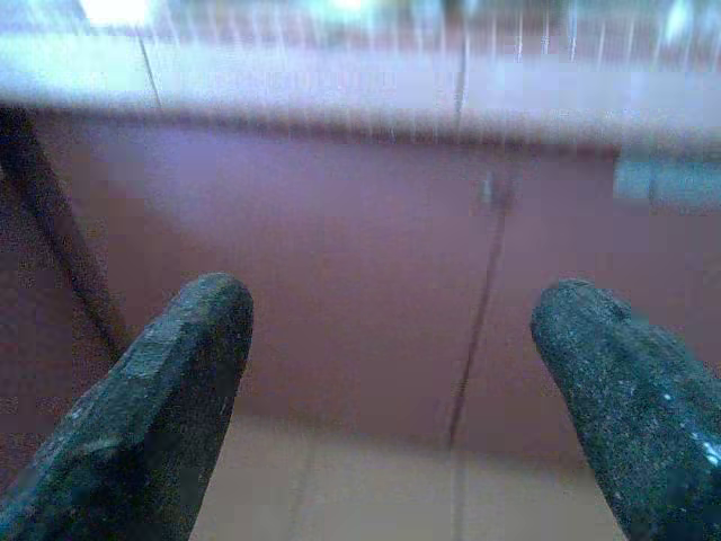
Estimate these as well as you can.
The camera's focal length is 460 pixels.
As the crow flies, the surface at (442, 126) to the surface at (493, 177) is 7.9cm.
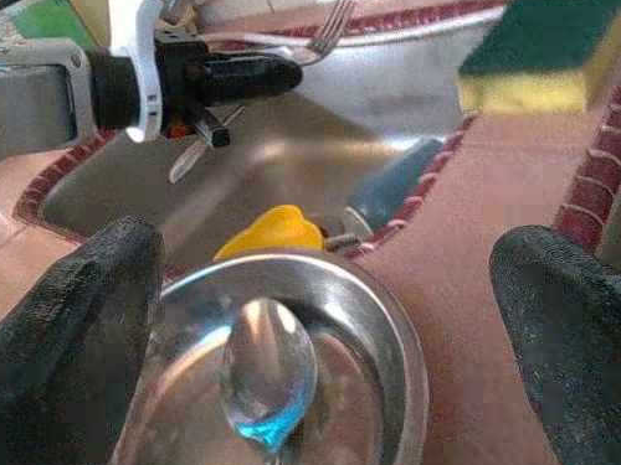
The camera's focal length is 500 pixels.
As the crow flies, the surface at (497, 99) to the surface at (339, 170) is 31.2cm.
